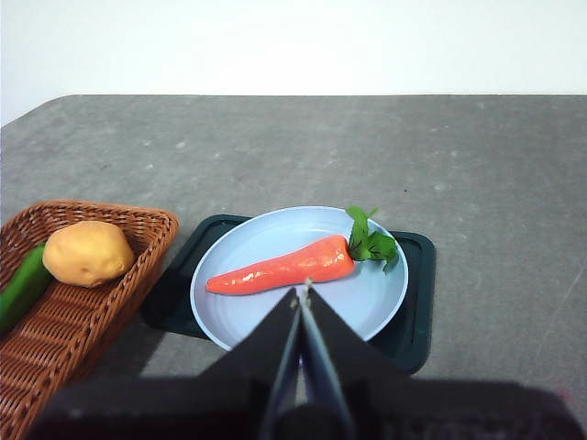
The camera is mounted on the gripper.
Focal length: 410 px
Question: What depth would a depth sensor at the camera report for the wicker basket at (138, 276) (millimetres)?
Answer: 356

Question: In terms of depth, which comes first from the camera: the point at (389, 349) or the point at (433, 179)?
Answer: point at (389, 349)

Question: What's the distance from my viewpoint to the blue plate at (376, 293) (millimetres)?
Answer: 375

